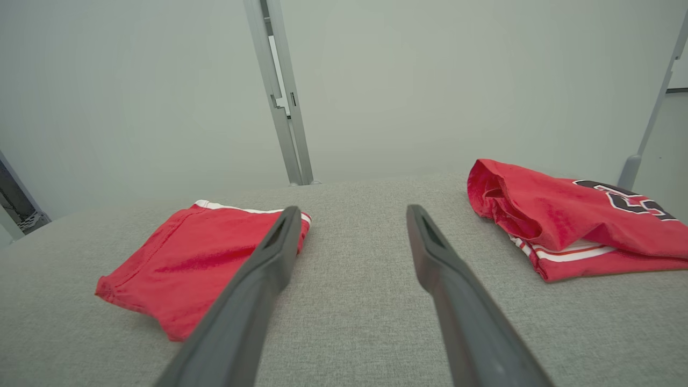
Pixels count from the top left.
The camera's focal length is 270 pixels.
The estimated depth of the point at (250, 229) from the camera is 12 in.
Relative to the camera, the point at (224, 176) is deeper than the point at (170, 73) by 5 in.
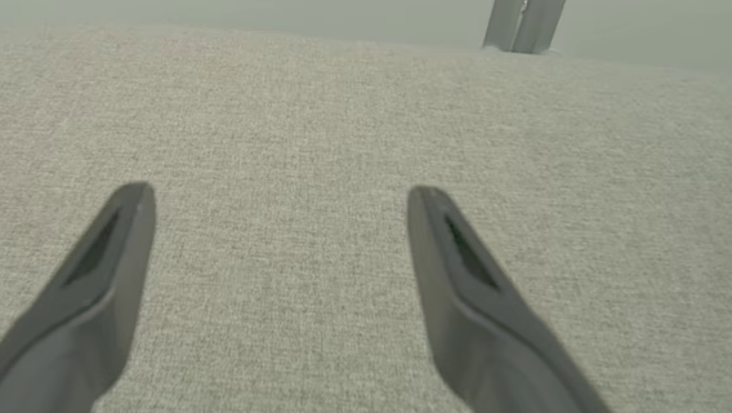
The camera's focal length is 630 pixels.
The estimated depth of the point at (614, 74) from the camera is 17 in.
Relative to the camera, the point at (273, 376) is deeper than the point at (57, 354) by 5 in.
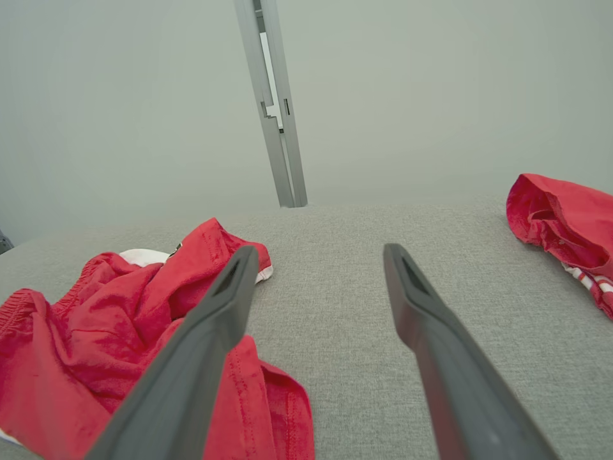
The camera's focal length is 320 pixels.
The estimated depth of the point at (526, 94) from the camera is 25 in.
Relative to the camera, the point at (68, 92) is deeper than the point at (281, 340) by 20 in.
